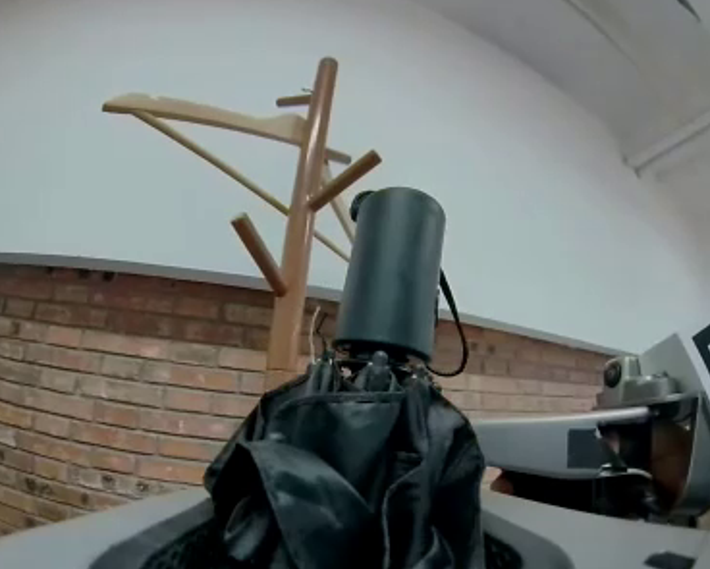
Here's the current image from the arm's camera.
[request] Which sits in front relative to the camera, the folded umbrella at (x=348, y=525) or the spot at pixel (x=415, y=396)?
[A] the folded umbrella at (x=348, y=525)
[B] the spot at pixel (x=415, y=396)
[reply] A
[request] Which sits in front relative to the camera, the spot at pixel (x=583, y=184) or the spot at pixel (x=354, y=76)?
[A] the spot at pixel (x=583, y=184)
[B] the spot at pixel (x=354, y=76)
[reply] B
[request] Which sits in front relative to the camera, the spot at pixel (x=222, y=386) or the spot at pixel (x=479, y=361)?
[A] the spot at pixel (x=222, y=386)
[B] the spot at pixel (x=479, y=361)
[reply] A
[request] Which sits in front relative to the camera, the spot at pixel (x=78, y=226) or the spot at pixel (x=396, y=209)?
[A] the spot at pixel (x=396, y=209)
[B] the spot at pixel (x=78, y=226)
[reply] A
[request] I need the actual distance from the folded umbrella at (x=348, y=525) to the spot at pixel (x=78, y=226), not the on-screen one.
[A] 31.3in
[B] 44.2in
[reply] A
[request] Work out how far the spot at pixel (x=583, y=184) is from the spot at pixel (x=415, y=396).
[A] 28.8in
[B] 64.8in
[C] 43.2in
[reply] B
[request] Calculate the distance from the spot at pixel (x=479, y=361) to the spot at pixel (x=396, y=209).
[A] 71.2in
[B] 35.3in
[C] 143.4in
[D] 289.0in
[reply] B
